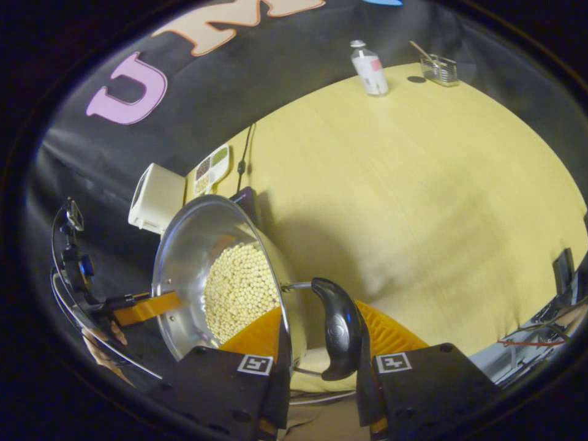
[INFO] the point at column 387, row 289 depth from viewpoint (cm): 23
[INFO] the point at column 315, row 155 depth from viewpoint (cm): 38
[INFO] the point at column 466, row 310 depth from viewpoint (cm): 16
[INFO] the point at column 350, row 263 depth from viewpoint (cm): 27
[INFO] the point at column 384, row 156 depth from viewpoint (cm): 30
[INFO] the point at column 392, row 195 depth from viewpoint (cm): 28
